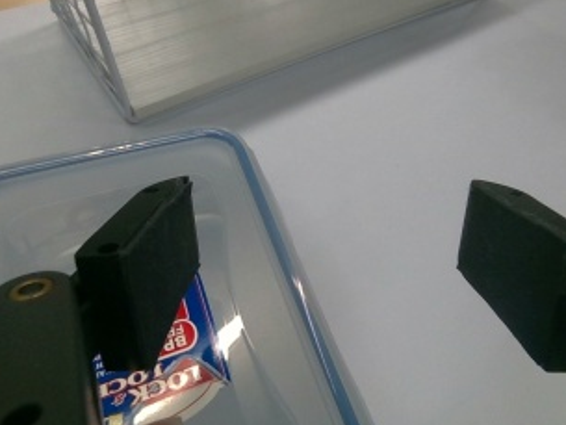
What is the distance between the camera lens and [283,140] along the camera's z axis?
11.32 inches

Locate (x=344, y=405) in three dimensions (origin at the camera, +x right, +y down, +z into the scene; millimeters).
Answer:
(29, 90, 186)

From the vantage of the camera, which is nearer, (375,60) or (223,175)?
(223,175)

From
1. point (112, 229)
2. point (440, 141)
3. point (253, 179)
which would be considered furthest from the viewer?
point (440, 141)

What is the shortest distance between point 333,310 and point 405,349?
42mm

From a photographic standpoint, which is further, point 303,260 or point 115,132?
point 115,132

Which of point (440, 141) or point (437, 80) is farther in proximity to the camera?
point (437, 80)

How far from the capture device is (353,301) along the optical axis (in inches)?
8.57

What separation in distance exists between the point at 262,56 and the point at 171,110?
8.9 cm

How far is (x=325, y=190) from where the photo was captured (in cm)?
26.2

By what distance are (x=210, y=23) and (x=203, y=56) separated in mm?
50

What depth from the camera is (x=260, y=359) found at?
0.197 m

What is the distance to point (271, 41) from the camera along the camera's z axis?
34.2 cm

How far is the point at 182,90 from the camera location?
296 mm

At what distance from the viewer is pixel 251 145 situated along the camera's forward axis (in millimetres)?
283

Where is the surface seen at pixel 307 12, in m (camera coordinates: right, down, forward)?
(0.022, -0.184, 0.370)

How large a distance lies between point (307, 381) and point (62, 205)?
0.177 m

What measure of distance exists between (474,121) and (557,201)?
0.281 ft

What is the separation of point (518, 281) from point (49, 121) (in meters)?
0.307

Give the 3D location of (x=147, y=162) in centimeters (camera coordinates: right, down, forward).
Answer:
(-8.9, -3.3, 27.0)

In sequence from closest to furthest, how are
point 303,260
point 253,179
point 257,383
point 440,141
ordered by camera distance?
point 257,383 < point 303,260 < point 253,179 < point 440,141

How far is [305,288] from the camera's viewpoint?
22.1cm

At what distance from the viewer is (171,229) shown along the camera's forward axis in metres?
0.094
